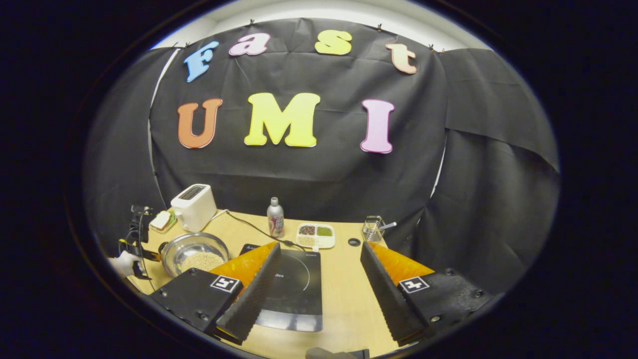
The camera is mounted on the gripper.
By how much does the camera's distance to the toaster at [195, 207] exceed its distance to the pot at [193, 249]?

11.7 centimetres

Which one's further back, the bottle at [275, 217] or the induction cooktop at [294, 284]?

The bottle

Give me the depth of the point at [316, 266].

43.5 centimetres

